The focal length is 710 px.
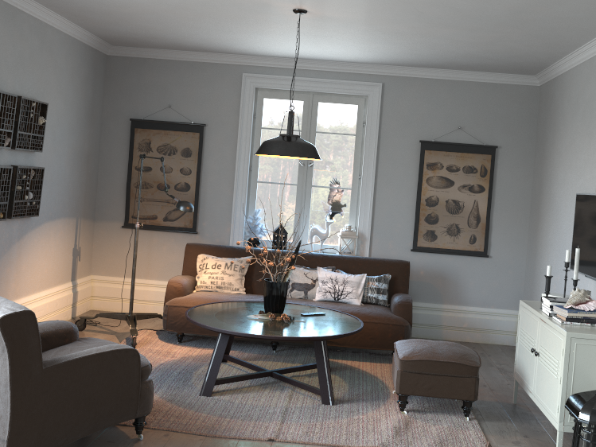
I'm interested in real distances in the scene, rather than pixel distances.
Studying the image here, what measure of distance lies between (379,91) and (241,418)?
3.88 meters

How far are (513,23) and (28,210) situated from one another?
4.05 meters

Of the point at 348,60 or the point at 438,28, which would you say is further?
the point at 348,60

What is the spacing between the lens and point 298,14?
5.21 m

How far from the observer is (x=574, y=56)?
573 cm

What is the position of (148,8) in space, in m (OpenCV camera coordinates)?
(-1.15, -1.66, 5.44)

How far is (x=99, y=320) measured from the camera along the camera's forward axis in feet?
22.9

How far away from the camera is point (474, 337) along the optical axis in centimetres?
715

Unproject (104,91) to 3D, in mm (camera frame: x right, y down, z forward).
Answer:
(-2007, -1371, 7380)

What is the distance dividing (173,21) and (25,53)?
3.91 feet

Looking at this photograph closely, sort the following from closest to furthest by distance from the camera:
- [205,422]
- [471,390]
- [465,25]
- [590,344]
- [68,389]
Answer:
[68,389]
[590,344]
[205,422]
[471,390]
[465,25]

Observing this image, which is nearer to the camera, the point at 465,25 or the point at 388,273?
the point at 465,25

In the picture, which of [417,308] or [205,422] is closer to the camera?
[205,422]

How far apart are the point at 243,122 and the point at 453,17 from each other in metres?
2.92

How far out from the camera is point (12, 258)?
227 inches

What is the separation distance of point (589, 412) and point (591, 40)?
296cm

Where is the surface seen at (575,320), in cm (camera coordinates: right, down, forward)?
(169, 59, 425)

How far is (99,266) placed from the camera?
7.48 m

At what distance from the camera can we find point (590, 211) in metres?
5.12

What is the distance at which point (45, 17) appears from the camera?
5846 mm

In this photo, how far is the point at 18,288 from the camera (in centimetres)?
592

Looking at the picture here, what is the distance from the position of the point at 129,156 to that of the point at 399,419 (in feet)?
13.7

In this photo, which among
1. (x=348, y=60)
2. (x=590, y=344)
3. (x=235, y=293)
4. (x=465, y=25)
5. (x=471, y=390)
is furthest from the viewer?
(x=348, y=60)
